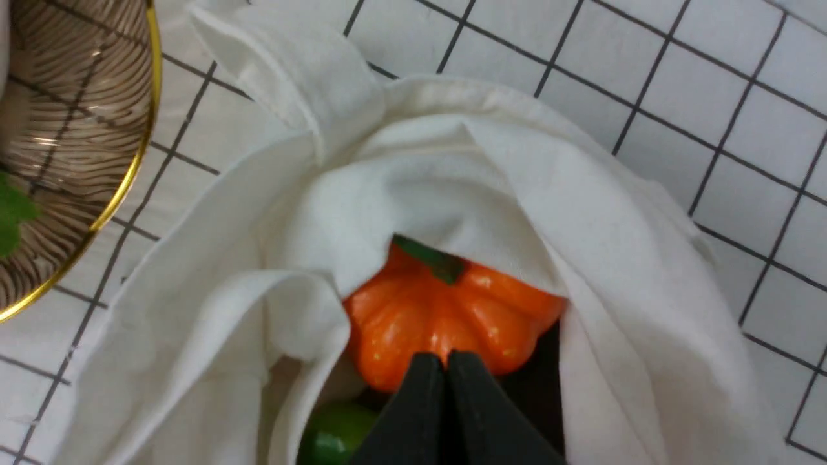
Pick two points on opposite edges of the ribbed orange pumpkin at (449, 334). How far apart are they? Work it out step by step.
Actual size ≈ 6.5 cm
Endpoints: (348, 298), (524, 362)
Apparent size = √((524 − 348)² + (362 − 298)²) = 187 px
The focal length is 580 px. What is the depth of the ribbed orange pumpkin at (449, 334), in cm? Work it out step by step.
Depth = focal length × actual size ÷ apparent size = 580 × 6.5 ÷ 187 = 20.2 cm
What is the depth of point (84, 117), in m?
0.256
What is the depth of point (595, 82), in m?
0.291
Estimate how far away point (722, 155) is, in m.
0.301
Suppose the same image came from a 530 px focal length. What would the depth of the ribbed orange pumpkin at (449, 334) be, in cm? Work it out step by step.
Depth = focal length × actual size ÷ apparent size = 530 × 6.5 ÷ 187 = 18.4 cm
